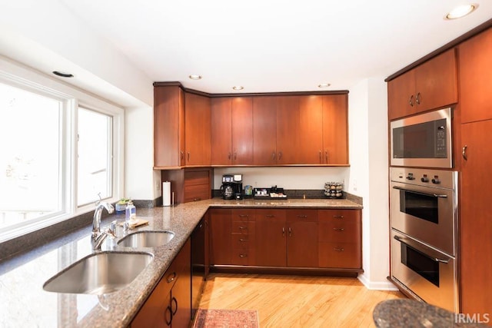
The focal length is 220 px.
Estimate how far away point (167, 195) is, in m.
2.832
